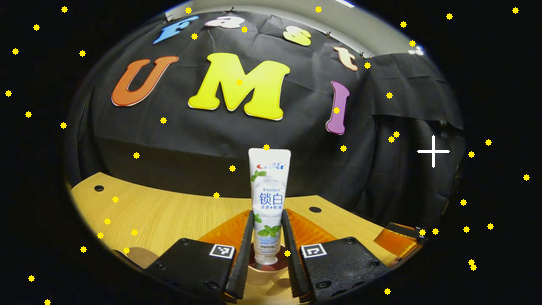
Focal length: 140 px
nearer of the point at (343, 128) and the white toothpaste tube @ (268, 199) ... The white toothpaste tube @ (268, 199)
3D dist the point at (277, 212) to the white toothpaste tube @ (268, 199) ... 1.8 cm
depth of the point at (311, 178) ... 57.3 cm
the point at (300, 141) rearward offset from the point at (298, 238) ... 44.9 cm
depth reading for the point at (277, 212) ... 11.9 cm
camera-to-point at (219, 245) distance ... 6.4 cm
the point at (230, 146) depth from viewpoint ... 42.8 cm
